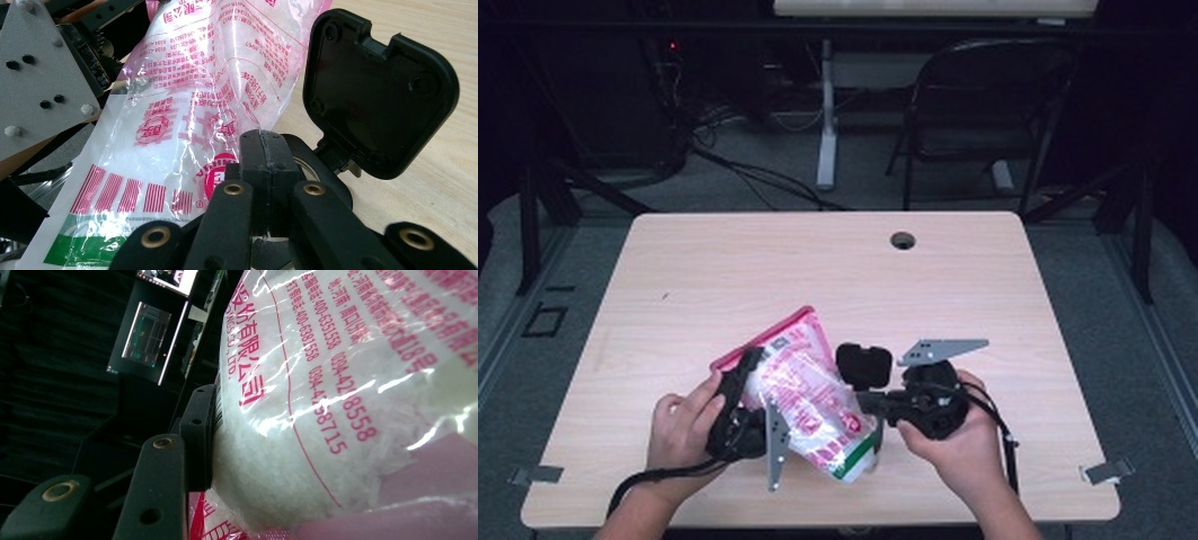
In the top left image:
The camera is separated from the bag at (186, 122) by 130 mm.
Edge to edge, the black squarish lid at (377, 89) spans 73 mm.
